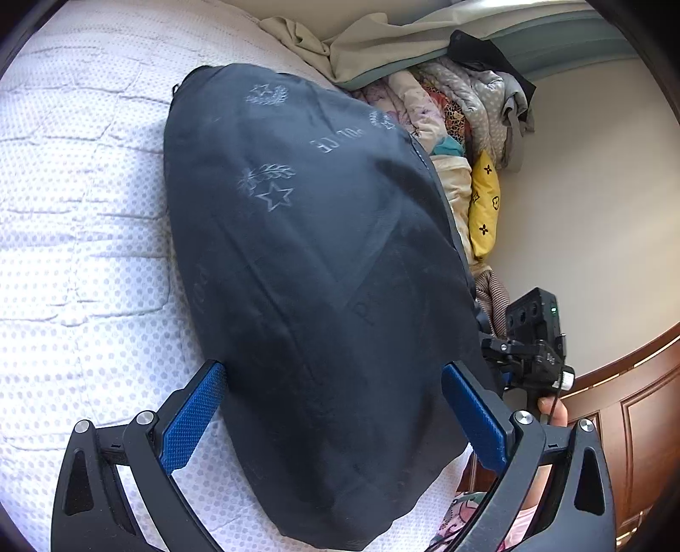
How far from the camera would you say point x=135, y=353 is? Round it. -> ~5 in
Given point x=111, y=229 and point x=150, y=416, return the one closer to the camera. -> point x=150, y=416
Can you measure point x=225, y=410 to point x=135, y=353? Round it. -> ~3 in
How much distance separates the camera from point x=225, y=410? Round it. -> ~5 in
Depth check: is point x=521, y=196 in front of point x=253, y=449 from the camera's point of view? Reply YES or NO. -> NO
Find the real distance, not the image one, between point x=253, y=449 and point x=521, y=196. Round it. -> ~41 in
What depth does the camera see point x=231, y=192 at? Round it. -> ~4 in
